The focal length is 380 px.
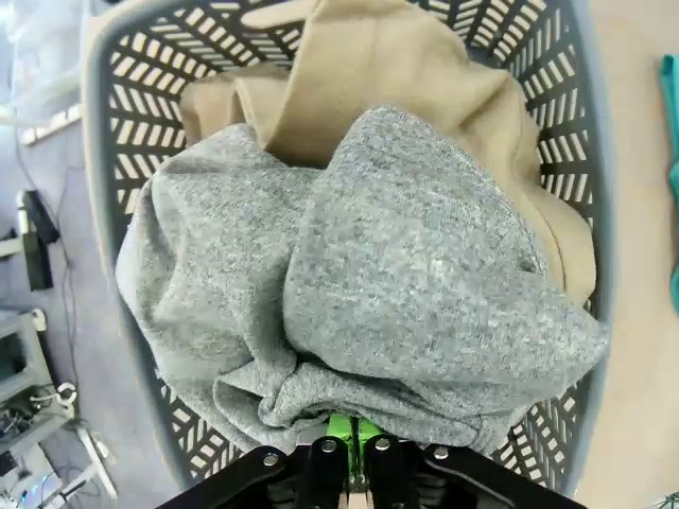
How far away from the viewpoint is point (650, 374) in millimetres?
242

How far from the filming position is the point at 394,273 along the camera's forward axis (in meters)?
0.086

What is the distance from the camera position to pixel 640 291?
23.4 centimetres

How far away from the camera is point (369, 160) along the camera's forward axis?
0.306ft

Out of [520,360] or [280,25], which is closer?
[520,360]

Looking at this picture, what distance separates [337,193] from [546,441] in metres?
0.188

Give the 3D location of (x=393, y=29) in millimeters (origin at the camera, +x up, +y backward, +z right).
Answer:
(74, -110, 18)

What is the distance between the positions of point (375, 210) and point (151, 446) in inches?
74.62

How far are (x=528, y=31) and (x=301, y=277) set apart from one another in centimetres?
16.5

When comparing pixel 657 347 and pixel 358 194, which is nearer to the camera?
pixel 358 194

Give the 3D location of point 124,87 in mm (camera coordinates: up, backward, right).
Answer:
(87, -166, -111)

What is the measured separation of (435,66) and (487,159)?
0.039m

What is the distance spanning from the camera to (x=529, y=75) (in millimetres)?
163

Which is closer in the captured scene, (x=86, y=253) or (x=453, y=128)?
(x=453, y=128)

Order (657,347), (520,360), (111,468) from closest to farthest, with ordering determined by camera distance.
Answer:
(520,360), (657,347), (111,468)

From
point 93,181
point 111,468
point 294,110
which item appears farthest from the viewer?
point 111,468

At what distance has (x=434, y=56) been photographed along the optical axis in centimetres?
12.0

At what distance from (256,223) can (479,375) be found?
66 millimetres

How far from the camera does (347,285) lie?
8.7 cm

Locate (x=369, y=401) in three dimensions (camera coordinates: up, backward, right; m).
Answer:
(-0.038, -0.094, 0.008)

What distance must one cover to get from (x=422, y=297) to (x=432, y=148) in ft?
0.129

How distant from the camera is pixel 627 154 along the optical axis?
218 mm

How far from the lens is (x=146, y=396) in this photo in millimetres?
176
